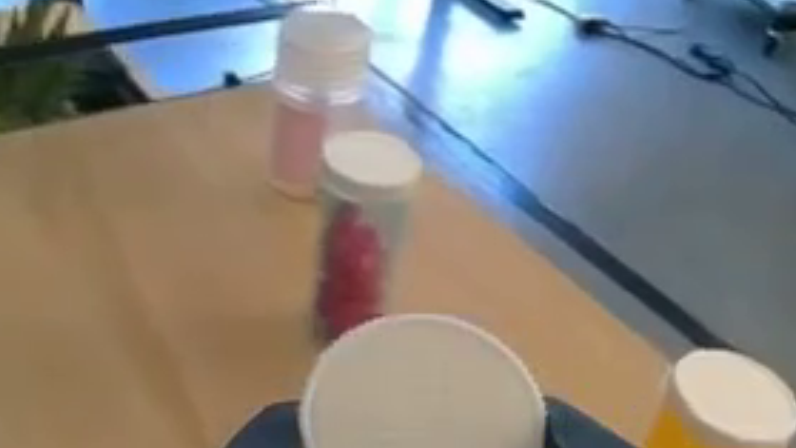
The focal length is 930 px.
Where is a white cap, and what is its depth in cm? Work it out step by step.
Position in the image: (420, 412)
Edges: (303, 439), (543, 439)
Apparent size = 543 − 303 = 240 px
Actual size ≈ 2.5 cm
Distance from the camera = focal length × actual size / apparent size = 930 × 2.5 / 240 = 9.7 cm
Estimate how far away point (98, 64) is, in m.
0.635
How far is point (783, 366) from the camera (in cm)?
189.0
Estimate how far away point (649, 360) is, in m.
0.288
